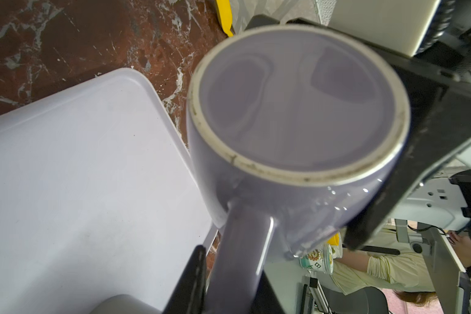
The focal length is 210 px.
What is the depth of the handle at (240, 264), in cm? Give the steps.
Real span ~ 1.6 cm
Edge pixels: (215, 259), (261, 270)
Span in the image = sqrt((261 - 215)**2 + (270 - 259)**2) = 47 px
Depth = focal length * real span / span in the image = 210 * 1.6 / 47 = 7.1 cm
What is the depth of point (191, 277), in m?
0.07
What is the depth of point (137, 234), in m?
0.24
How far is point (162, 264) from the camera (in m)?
0.26
